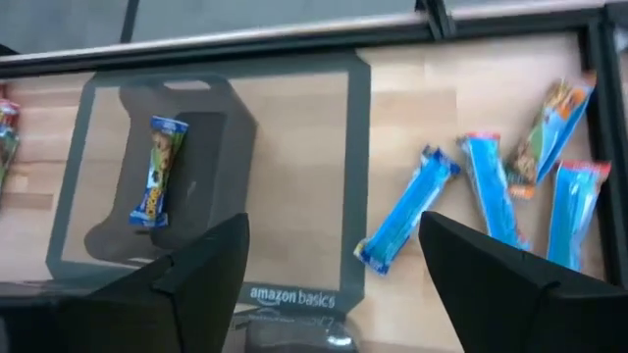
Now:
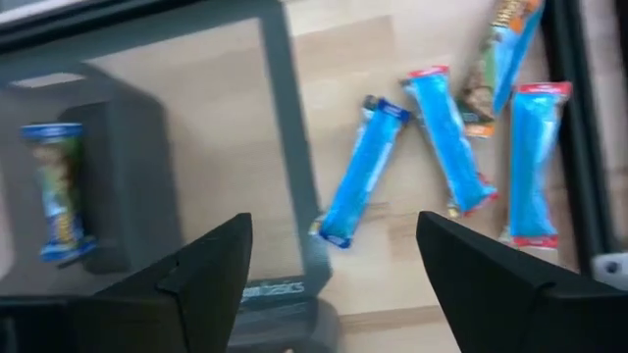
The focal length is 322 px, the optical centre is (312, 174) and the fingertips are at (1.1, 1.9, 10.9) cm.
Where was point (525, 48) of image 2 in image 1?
[570, 132]
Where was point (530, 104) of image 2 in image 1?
[571, 178]
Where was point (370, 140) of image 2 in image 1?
[422, 181]
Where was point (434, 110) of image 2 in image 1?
[483, 165]
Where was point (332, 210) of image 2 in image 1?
[377, 234]
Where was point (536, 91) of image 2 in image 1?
[577, 167]
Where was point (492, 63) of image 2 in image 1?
[539, 139]
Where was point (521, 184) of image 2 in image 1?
[558, 247]
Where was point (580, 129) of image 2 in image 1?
[619, 209]
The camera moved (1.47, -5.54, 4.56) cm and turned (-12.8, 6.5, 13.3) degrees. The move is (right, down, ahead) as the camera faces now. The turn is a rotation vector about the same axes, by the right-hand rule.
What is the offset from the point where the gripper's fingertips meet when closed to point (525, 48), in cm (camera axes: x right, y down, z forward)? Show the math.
In image 1: (570, 132)
Lens distortion: small
With the camera's turn undone = (570, 132) rotated by (12.8, -6.5, -13.3) degrees = (507, 7)
Shift in y = 7 - 48 = -41 px
Pixels from centre = 7 - 174 = -167 px
Depth = (focal length · move down - pixels from centre · move ahead) / shift = (322 · (-5.54) - (-167) · 4.56) / (-41) = (-1783.88 - (-761.52)) / (-41) = -1022.36 / (-41) = 24.9 cm
Right of the camera ≈ 16.7 cm
Down from the camera ≈ -9.8 cm
From the fingertips = (right, down, depth) - fingertips = (16.7, -9.8, 24.9) - (1.1, 1.9, 10.9) = (15.6, -11.7, 14.0) cm
Would closing now pinch that exact spot? no
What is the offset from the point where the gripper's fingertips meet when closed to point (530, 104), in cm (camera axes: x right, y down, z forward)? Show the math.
In image 1: (571, 178)
Lens distortion: small
With the camera's turn undone = (571, 178) rotated by (12.8, -6.5, -13.3) degrees = (511, 54)
Shift in y = 54 - 104 = -50 px
Pixels from centre = 54 - 174 = -120 px
Depth = (focal length · move down - pixels from centre · move ahead) / shift = (322 · (-5.54) - (-120) · 4.56) / (-50) = (-1783.88 - (-547.2)) / (-50) = -1236.68 / (-50) = 24.7 cm
Right of the camera ≈ 17.0 cm
Down from the camera ≈ -5.4 cm
From the fingertips = (right, down, depth) - fingertips = (17.0, -5.4, 24.7) - (1.1, 1.9, 10.9) = (15.9, -7.3, 13.8) cm
Would closing now pinch that exact spot? no
